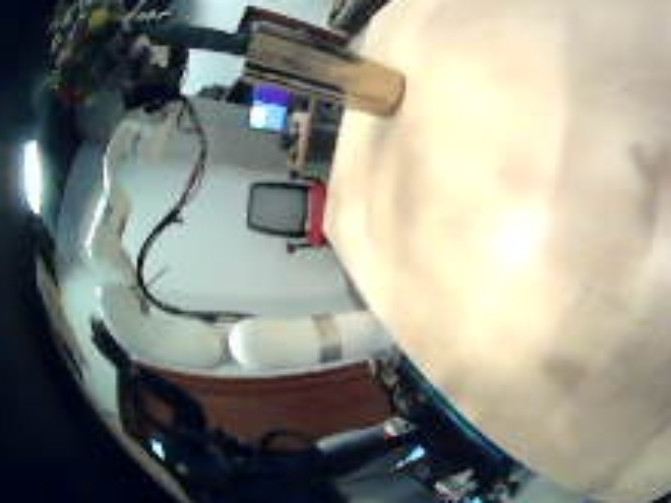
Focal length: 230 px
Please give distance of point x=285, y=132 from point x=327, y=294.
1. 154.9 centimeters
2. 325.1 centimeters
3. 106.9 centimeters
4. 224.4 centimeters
1
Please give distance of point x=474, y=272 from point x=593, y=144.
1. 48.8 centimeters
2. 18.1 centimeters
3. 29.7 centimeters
2
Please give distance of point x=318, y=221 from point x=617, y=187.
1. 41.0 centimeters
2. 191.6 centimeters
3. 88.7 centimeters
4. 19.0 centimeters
2
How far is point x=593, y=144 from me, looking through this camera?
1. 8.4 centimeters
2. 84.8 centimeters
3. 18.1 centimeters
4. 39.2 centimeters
1
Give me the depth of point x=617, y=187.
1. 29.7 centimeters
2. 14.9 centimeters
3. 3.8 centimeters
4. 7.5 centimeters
4
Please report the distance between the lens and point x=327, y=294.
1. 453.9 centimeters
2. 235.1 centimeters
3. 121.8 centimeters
2
